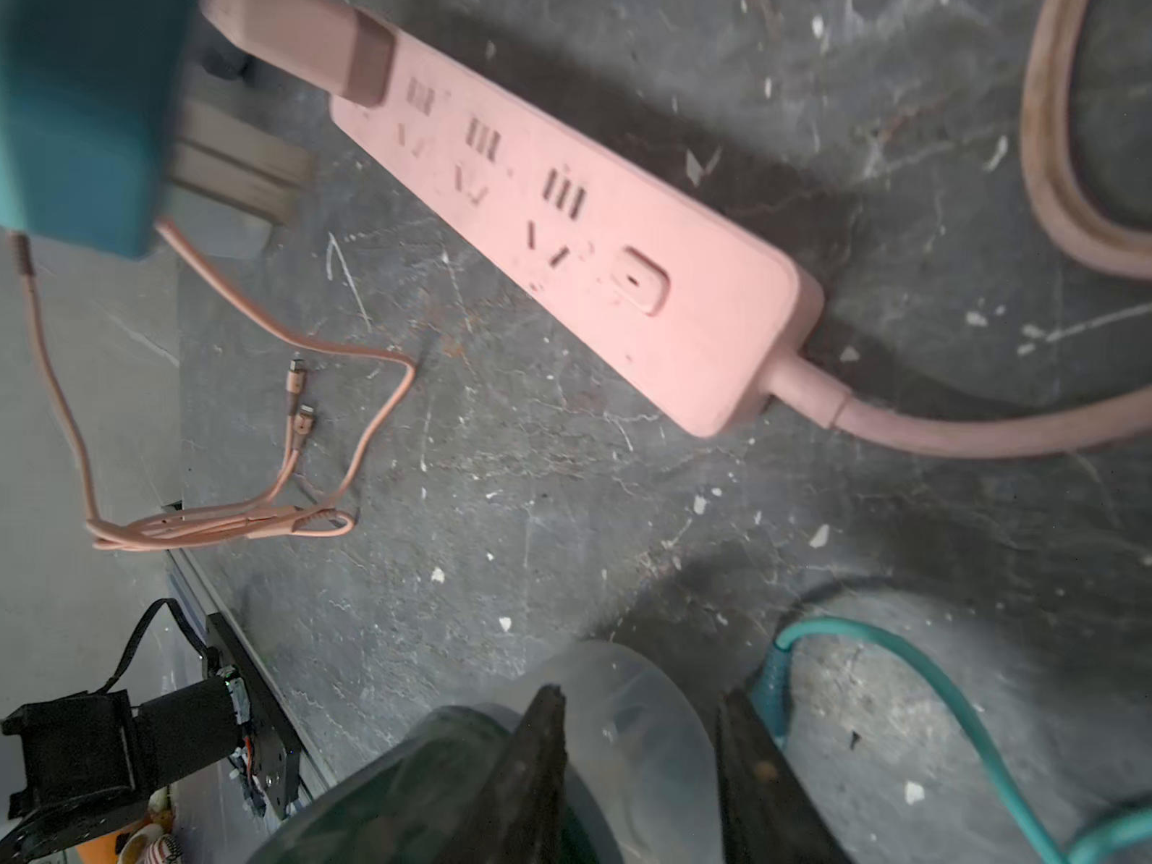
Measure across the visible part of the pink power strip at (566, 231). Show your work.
Real size ≈ 4.7 cm
Endpoints: (519, 285), (627, 162)
Size in pixels = √((627 − 519)² + (285 − 162)²) = 164 px
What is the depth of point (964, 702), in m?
0.11
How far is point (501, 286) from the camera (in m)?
0.20
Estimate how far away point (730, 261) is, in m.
0.11
